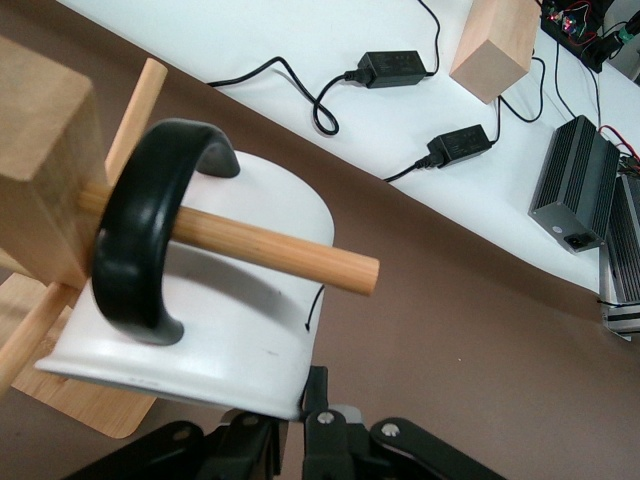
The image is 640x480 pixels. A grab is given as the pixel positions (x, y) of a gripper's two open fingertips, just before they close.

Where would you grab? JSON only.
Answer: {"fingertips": [[387, 49], [405, 91]]}

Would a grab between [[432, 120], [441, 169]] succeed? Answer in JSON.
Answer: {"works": false, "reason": "slips"}

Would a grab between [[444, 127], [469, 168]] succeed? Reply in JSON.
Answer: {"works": true}

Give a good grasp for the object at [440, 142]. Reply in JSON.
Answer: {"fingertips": [[449, 128], [468, 164]]}

